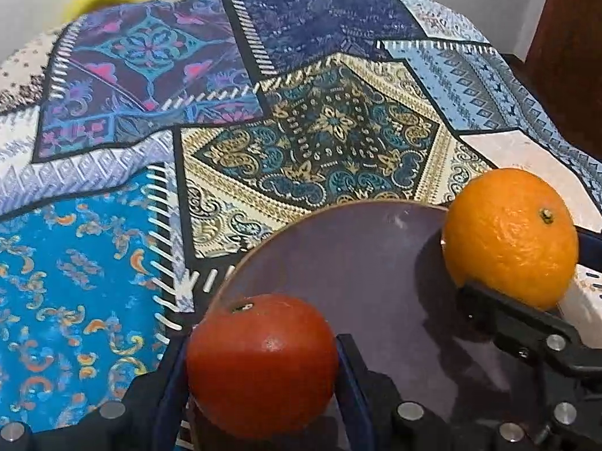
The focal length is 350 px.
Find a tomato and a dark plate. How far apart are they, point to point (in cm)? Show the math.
Tomato: at (261, 359), depth ≈ 9.2 cm
Dark plate: at (369, 263), depth ≈ 17.4 cm
Offset in the image plane ≈ 5.9 cm
Depth offset = 17.4 - 9.2 = 8.2 cm
Straight-line distance = √(offset in the image plane² + depth offset²) = √(5.9² + 8.2²) = 10.1 cm
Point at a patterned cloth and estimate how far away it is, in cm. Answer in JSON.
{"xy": [149, 141], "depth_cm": 24.9}
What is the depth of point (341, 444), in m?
0.13
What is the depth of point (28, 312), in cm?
16.8
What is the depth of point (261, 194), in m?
0.23
